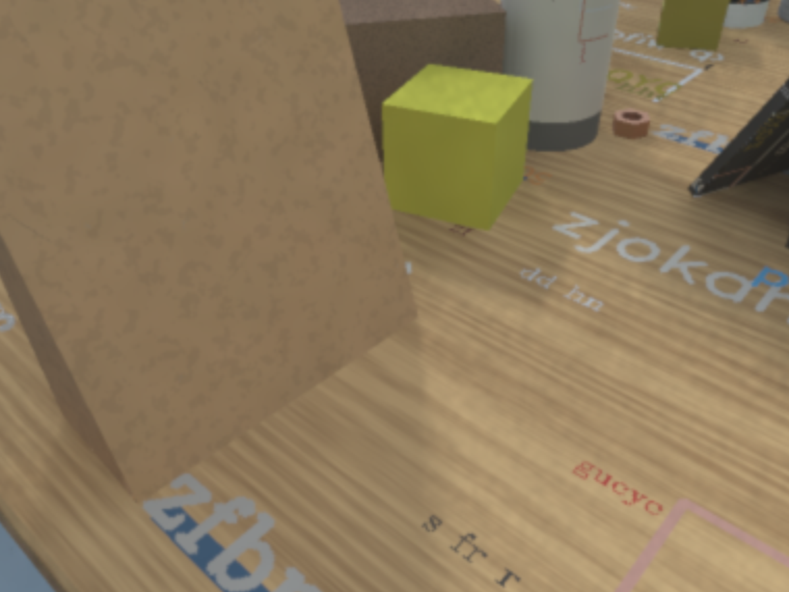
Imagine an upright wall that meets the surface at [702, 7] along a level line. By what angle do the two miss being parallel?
0°
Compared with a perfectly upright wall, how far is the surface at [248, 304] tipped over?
18°
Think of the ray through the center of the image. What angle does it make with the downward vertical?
52°
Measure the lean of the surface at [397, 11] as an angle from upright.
89°
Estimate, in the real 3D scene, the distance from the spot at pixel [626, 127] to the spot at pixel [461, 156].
119 millimeters
